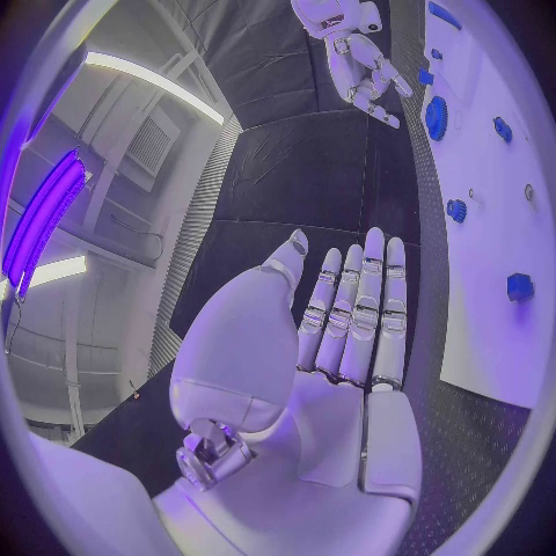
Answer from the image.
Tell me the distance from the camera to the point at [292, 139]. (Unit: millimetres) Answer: From the viewpoint of this photo, the point at [292, 139] is 903 mm away.
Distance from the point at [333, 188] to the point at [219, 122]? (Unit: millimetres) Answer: A straight line from the point at [219, 122] to the point at [333, 188] would be 1666 mm long.
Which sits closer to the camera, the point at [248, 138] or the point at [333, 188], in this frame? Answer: Checking the point at [248, 138] against the point at [333, 188], the one with less depth is the point at [333, 188].
